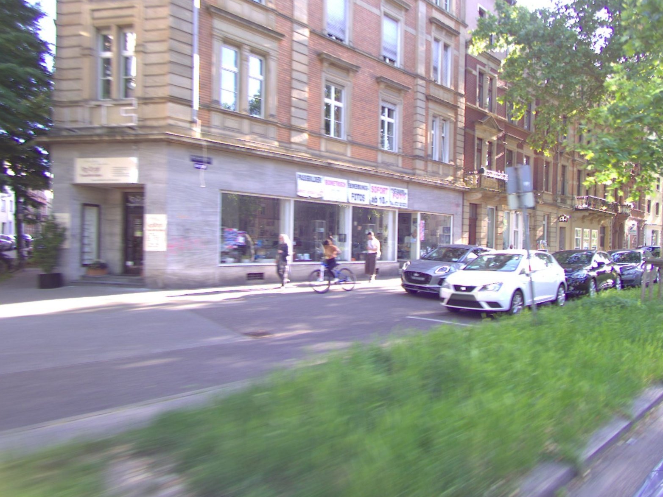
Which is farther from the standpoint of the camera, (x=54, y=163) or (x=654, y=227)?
(x=654, y=227)

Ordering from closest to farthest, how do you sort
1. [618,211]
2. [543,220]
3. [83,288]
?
[83,288], [543,220], [618,211]

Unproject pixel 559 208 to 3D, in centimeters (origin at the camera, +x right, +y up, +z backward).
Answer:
(1633, 276, -2973)

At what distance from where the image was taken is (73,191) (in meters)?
12.7

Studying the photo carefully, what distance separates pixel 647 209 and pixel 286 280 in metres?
47.6

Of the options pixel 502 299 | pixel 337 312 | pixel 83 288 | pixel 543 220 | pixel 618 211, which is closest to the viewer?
pixel 502 299

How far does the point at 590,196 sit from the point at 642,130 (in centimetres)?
2822

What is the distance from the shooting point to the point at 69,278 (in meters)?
12.6

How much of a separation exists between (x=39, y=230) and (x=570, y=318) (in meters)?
13.6

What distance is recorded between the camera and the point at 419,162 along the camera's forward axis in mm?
19110

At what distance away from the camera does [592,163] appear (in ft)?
31.2

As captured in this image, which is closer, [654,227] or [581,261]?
[581,261]

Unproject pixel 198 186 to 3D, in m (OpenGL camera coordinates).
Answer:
(-3.95, 1.76, -12.57)

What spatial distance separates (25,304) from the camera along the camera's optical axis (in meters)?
9.40

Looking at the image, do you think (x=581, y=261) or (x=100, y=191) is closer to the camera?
(x=581, y=261)

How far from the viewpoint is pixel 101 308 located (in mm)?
9290

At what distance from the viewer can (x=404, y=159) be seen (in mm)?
18796

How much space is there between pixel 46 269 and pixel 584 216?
34.9m

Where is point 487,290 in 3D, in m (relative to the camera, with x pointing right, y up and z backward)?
(3.19, -0.83, -8.56)

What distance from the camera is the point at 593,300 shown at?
8.66 meters

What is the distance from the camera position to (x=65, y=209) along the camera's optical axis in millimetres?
12641

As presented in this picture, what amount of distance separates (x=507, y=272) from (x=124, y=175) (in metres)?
10.5

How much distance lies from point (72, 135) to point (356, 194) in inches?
377
